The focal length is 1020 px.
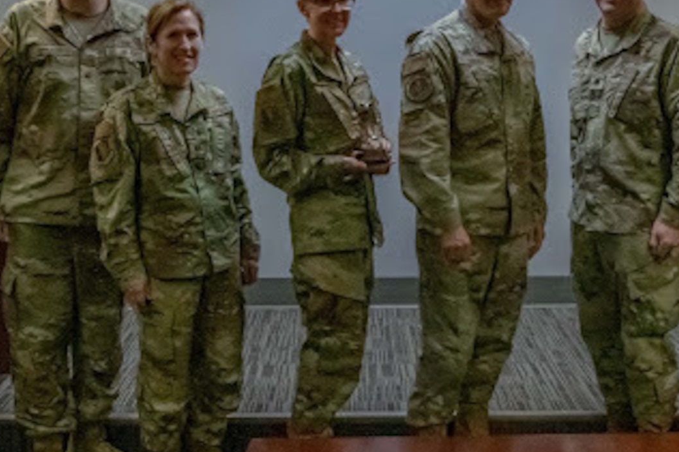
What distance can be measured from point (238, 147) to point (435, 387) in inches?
34.7

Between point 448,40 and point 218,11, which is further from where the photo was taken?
point 218,11

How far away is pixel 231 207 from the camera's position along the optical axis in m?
2.86

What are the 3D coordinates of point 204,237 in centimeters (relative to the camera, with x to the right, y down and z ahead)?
(-36, 3, 277)

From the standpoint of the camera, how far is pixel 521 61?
9.33 feet

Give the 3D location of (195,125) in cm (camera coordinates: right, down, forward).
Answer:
(-39, -27, 278)

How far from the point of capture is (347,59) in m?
2.88

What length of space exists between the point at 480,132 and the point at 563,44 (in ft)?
6.54

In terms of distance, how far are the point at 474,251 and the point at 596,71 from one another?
24.0 inches

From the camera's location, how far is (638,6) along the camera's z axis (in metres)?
2.78

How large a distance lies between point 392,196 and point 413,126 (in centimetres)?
199

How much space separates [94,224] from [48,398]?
511 mm

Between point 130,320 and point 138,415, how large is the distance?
1.57 m

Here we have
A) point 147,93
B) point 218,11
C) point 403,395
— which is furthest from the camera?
point 218,11

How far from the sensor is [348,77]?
2.83 meters

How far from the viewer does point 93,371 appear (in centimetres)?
301

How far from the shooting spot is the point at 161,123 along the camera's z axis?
272 centimetres

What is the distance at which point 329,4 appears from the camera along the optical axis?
2.70 m

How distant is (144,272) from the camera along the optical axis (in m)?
2.76

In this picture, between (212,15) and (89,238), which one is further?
(212,15)

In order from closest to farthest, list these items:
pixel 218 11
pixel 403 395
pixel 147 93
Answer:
pixel 147 93 < pixel 403 395 < pixel 218 11

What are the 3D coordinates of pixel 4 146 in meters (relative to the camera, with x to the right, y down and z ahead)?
(-0.94, -0.22, 2.92)

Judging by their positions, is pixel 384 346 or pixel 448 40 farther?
pixel 384 346
